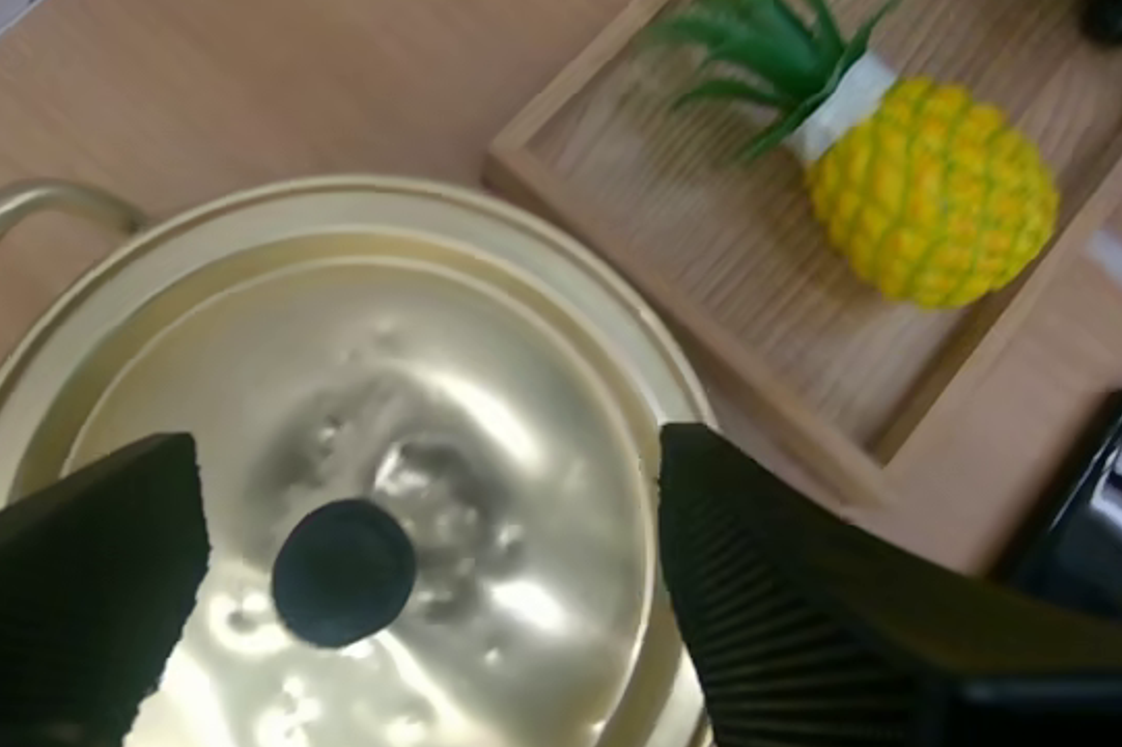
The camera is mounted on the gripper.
<question>For this image, determine the depth of the lid. Measure in mm. Tell me briefly.</question>
<answer>Maybe 182 mm.</answer>
<question>Could you estimate how far the knob is from the camera? Measure in mm. Tell me briefly.</question>
<answer>Around 147 mm.</answer>
<question>Tell me if the knob would slide into a 70 mm opening without touching the sides.</question>
<answer>yes</answer>
